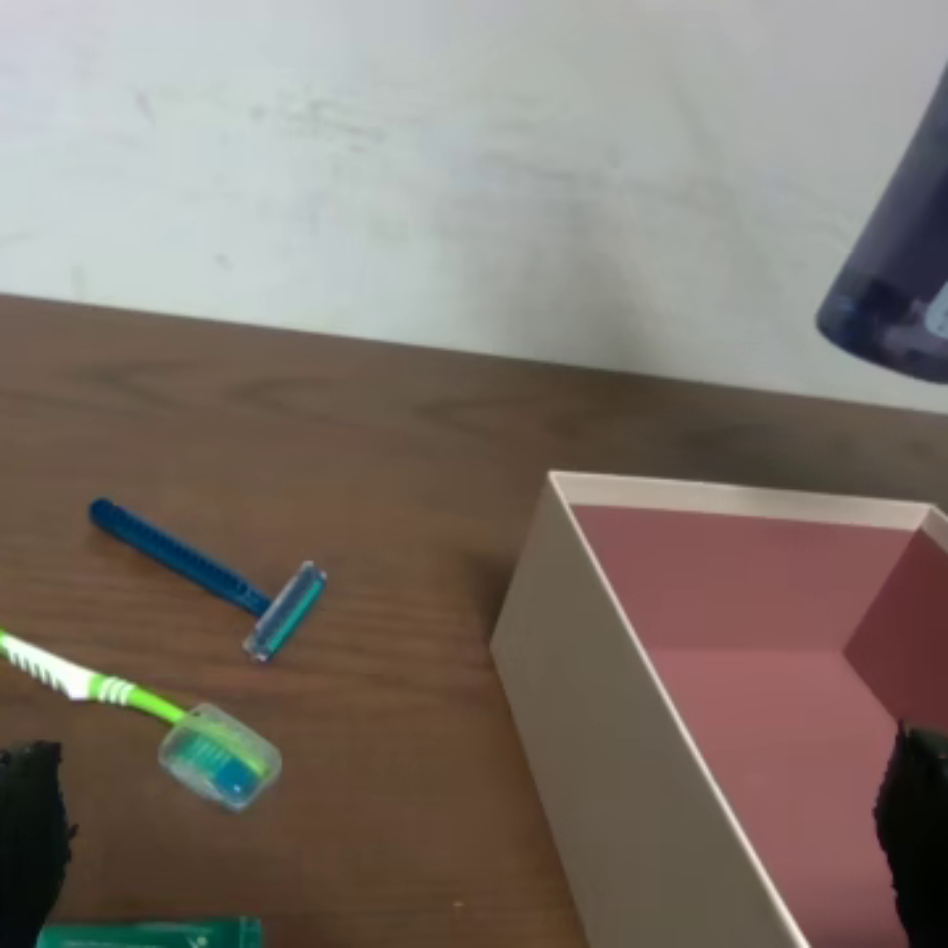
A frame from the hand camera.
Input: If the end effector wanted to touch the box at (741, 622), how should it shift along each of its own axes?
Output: 134 mm to the right, then 168 mm down, then 262 mm forward.
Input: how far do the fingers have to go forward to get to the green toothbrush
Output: Approximately 146 mm.
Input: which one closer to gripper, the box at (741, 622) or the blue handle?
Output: The blue handle.
